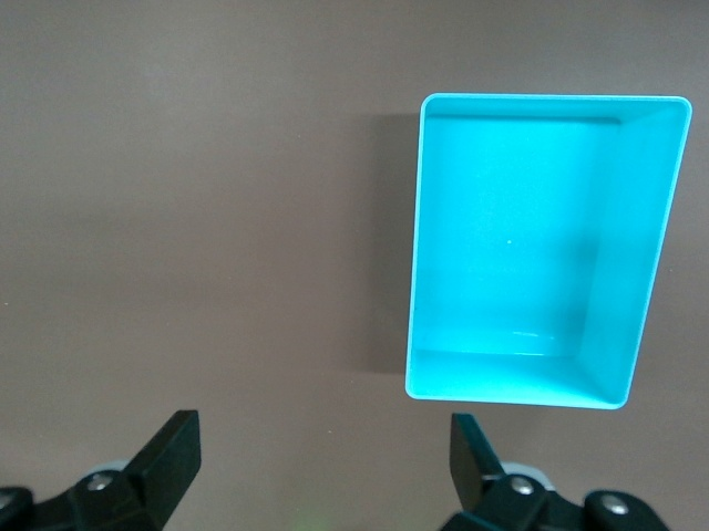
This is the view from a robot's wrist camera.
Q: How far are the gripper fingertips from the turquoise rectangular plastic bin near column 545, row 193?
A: 0.438m.
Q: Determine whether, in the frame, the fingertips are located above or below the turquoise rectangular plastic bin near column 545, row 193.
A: Below.
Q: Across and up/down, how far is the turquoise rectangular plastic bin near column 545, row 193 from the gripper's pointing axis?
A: Right by 0.236m and up by 0.107m.
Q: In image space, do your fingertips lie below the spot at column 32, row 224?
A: Yes.
